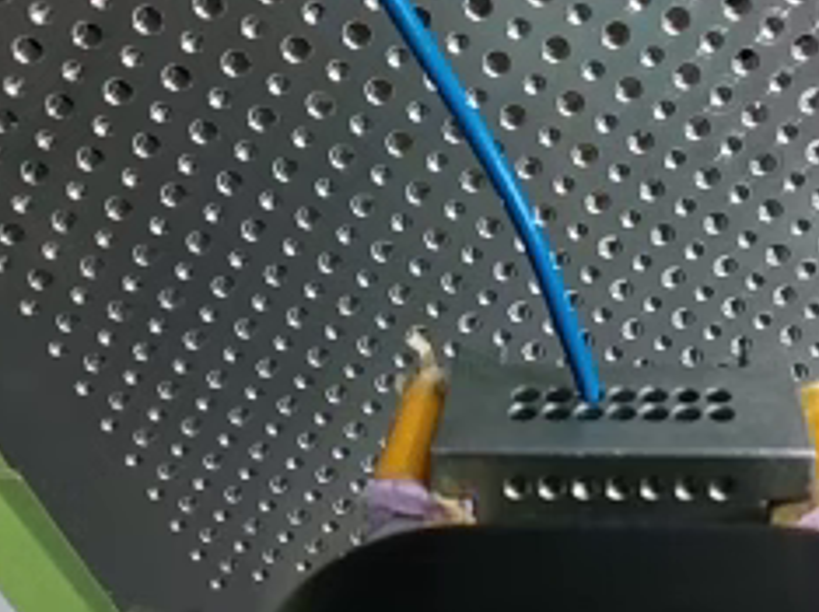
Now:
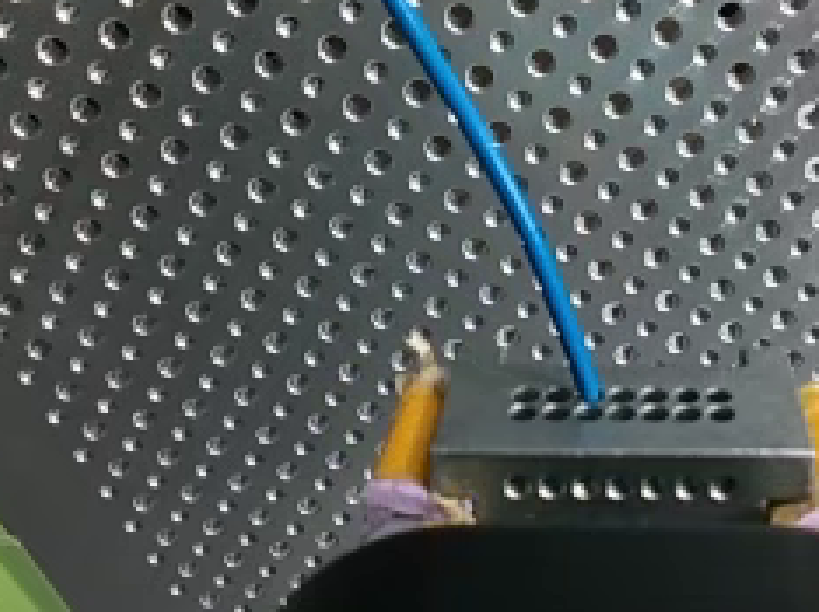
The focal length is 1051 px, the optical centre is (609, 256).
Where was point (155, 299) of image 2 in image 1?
[155, 228]
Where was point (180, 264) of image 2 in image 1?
[180, 193]
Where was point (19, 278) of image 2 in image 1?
[20, 207]
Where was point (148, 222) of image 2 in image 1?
[149, 151]
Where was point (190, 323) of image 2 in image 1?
[190, 253]
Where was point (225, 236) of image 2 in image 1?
[228, 167]
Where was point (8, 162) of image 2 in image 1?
[10, 88]
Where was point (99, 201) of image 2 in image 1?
[101, 128]
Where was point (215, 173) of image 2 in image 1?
[215, 101]
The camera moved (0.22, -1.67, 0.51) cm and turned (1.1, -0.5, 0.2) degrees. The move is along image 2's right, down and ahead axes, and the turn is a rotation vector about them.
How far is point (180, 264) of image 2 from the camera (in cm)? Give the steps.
In image 1: (180, 193)
Lens distortion: small
Without the rotation = (180, 193) rotated by (-1.1, 0.5, -0.2) degrees = (191, 215)
Shift in y = 215 - 264 = -49 px
Pixels from centre = 215 - 256 = -41 px
Depth = (focal length · move down - pixels from centre · move ahead) / shift = (1051 · (-1.67) - (-41) · 0.51) / (-49) = (-1755.17 - (-20.91)) / (-49) = -1734.26 / (-49) = 35.4 cm
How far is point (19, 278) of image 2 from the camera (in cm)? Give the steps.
In image 1: (20, 207)
Lens distortion: small
Without the rotation = (20, 207) rotated by (-1.1, 0.5, -0.2) degrees = (32, 229)
Shift in y = 229 - 278 = -49 px
Pixels from centre = 229 - 256 = -27 px
Depth = (focal length · move down - pixels from centre · move ahead) / shift = (1051 · (-1.67) - (-27) · 0.51) / (-49) = (-1755.17 - (-13.77)) / (-49) = -1741.4 / (-49) = 35.5 cm
